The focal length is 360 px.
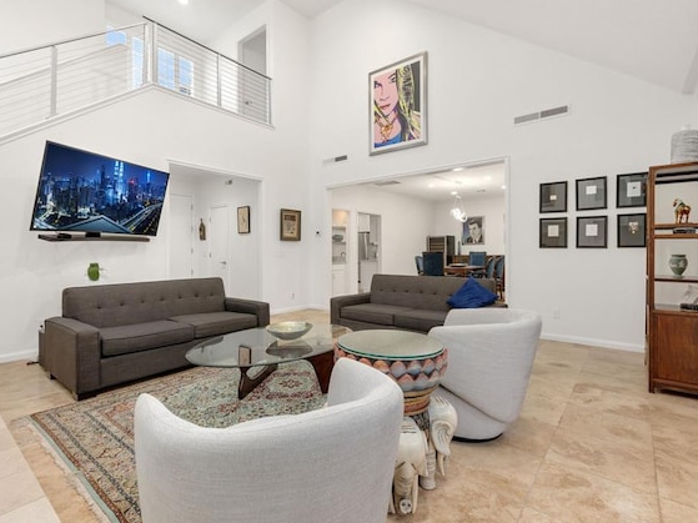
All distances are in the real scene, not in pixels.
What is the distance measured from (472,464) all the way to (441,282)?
2556 mm

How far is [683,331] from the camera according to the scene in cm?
278

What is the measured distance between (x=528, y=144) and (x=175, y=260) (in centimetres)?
646

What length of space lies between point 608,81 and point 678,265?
7.83ft

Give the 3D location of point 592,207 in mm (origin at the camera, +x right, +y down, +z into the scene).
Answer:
(2822, -626, 4343)

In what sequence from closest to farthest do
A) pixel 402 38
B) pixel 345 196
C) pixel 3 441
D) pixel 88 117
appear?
pixel 3 441 < pixel 88 117 < pixel 402 38 < pixel 345 196

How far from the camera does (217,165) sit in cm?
560

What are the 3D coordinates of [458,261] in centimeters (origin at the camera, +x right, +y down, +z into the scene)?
(323, 0, 1087)

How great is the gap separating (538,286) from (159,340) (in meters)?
4.39

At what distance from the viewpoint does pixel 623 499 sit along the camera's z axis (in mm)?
1643

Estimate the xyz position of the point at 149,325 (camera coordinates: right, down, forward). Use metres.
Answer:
(-1.88, 0.60, 3.32)

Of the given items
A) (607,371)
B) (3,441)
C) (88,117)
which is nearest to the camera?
(3,441)

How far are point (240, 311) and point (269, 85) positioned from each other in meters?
4.45

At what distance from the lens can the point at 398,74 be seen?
586 centimetres

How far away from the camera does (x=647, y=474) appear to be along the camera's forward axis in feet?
5.98

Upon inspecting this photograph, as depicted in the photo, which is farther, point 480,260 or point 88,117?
point 480,260

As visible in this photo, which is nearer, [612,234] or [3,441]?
[3,441]

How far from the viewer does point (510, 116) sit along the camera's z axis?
4881 millimetres

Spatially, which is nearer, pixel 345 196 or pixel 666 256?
pixel 666 256

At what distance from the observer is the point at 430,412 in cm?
174

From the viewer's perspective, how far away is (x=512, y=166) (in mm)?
4866

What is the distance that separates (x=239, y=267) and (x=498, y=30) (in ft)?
18.3

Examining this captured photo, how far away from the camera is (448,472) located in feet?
5.92
